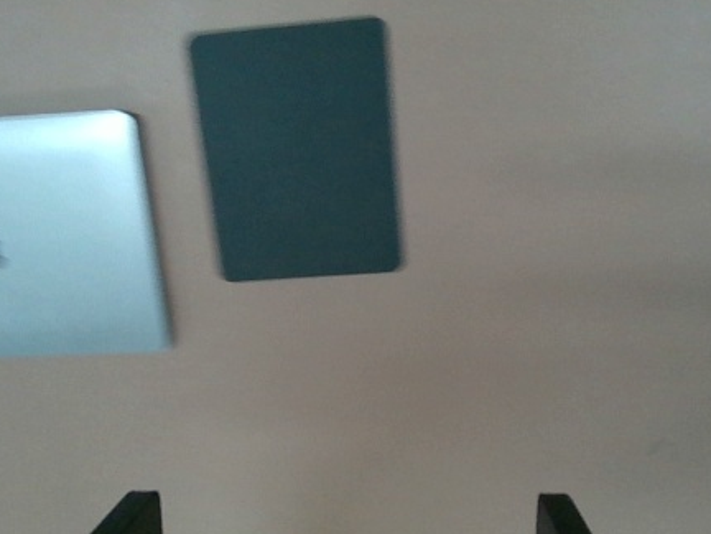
Seen from the camera, point (586, 157) lies at a depth of 521 millimetres.
Point (460, 455) sits 598 millimetres from the camera.
The z-distance from the camera to point (565, 449) is 588 millimetres.
Weighing point (492, 281) against point (0, 515) for camera distance, the nearer is point (492, 281).
Point (168, 383) appears at a camera distance of 605 millimetres.
